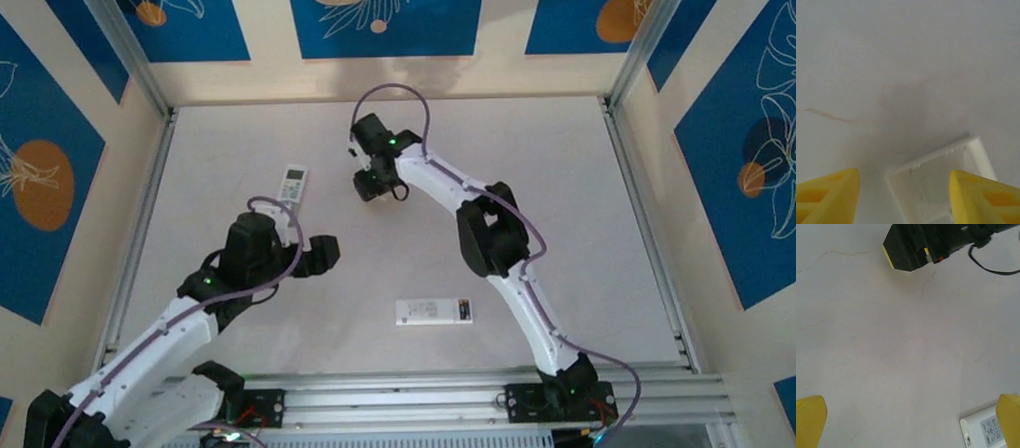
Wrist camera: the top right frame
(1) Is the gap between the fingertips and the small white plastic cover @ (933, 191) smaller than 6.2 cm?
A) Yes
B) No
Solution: A) Yes
